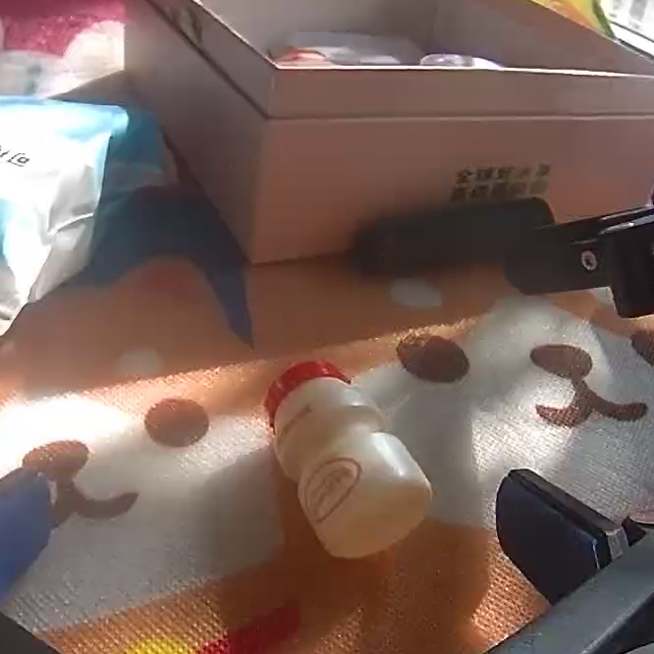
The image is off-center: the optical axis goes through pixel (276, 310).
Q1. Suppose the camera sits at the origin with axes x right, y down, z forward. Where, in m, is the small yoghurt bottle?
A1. (0.016, 0.036, 0.149)

